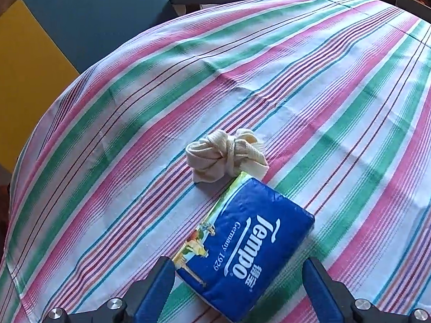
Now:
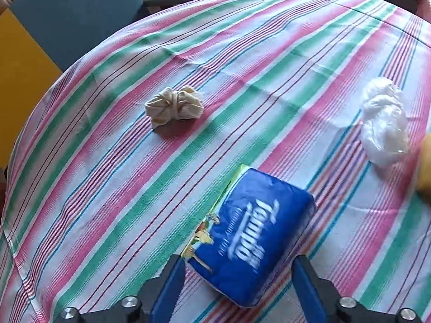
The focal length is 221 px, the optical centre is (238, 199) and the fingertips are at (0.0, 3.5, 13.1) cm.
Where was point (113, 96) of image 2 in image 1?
[138, 124]
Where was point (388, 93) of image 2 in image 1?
out of view
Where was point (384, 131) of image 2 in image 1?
out of view
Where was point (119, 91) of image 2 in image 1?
[146, 116]
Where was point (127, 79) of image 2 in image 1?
[157, 100]
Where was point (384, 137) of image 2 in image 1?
out of view
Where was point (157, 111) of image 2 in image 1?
[204, 163]
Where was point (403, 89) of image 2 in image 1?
out of view
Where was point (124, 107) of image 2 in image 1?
[154, 140]
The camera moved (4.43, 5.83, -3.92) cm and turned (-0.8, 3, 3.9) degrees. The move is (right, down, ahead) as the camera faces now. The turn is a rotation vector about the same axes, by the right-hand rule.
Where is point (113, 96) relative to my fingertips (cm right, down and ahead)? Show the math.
In image 1: (138, 124)
Lens distortion: too large to triangulate
Depth ≈ 21.6 cm
Right of the camera ≈ -15.2 cm
Down from the camera ≈ -12.4 cm
Offset = (right, down, depth) − fingertips = (-15.2, -12.4, 21.6) − (0.0, 3.5, 13.1) = (-15.2, -15.9, 8.5) cm
Would closing now pinch that exact spot? no
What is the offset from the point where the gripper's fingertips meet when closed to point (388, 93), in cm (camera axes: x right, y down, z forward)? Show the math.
In image 1: out of view, so can't triangulate
Depth ≈ 13.9 cm
Right of the camera ≈ 12.8 cm
Down from the camera ≈ -9.0 cm
Offset = (right, down, depth) − fingertips = (12.8, -9.0, 13.9) − (0.0, 3.5, 13.1) = (12.8, -12.5, 0.8) cm
Would closing now pinch that exact spot? no
